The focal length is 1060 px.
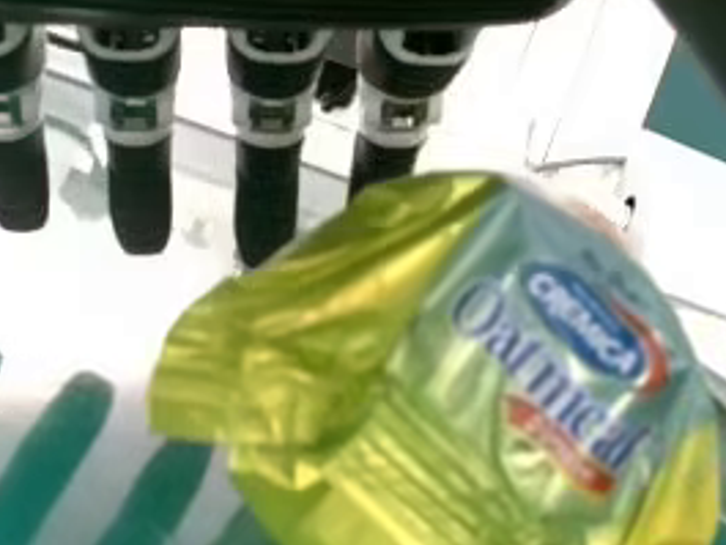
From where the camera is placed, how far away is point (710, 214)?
608mm

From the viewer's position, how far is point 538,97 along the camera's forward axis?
0.63 m

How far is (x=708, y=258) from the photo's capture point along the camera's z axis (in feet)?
1.94

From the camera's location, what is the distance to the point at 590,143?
0.64 meters
